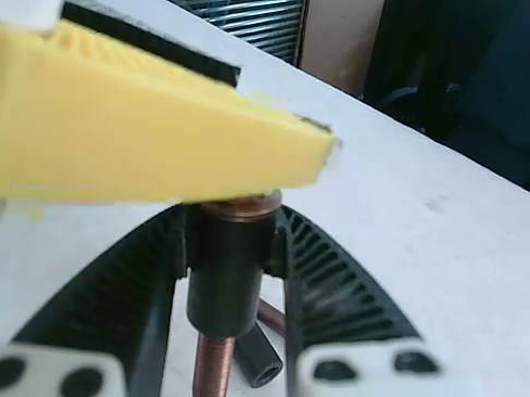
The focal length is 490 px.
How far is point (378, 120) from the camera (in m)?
0.529
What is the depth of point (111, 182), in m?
0.085
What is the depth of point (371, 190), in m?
0.419
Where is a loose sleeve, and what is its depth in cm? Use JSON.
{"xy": [260, 360], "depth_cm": 24.2}
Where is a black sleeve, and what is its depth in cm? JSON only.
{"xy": [227, 286], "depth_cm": 12.5}
